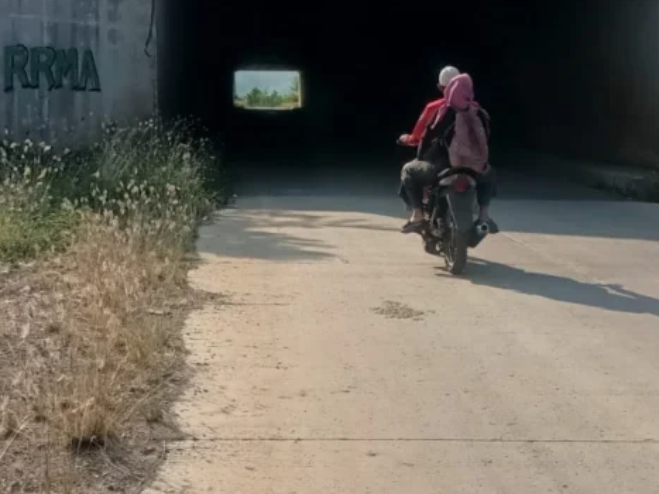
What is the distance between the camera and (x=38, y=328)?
6555 millimetres

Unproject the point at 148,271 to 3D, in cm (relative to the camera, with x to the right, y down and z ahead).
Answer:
(-128, 17, 802)

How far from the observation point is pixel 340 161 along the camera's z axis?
77.1ft

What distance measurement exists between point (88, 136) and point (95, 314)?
9.96 metres

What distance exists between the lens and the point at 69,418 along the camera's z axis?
4.84 m

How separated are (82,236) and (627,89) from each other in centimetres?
1180

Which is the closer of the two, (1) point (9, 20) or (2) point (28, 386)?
(2) point (28, 386)

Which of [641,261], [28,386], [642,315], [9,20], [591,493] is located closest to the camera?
[591,493]

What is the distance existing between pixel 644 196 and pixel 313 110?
2665 cm

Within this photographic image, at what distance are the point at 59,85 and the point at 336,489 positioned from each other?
39.6 ft

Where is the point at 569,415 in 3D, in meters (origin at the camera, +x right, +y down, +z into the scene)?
(1.17, 0.82, 5.50)

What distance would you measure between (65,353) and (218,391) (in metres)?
0.87

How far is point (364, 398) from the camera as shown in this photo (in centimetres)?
574

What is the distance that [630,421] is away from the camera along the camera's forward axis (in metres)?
5.42

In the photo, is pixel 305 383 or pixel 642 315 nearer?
pixel 305 383

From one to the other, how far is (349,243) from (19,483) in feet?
22.5

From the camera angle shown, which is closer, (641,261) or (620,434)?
(620,434)

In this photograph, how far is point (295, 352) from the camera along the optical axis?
21.8 feet

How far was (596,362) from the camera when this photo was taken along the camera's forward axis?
21.3 feet

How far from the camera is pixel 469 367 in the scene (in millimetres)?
6351

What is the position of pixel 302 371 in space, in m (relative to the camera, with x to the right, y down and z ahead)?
(-0.15, 0.68, 6.23)

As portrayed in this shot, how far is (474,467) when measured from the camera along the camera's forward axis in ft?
15.7

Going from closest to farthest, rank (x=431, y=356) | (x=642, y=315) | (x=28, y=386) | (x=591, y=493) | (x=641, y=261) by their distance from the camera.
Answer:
(x=591, y=493) < (x=28, y=386) < (x=431, y=356) < (x=642, y=315) < (x=641, y=261)
